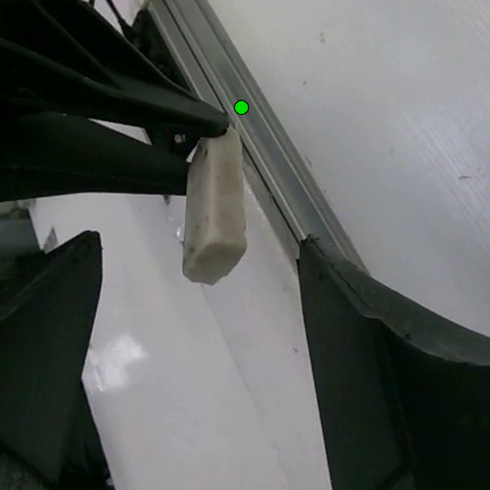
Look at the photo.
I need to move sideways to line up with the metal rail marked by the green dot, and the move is 1 in right.
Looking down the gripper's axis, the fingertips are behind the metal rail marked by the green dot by 12 in.
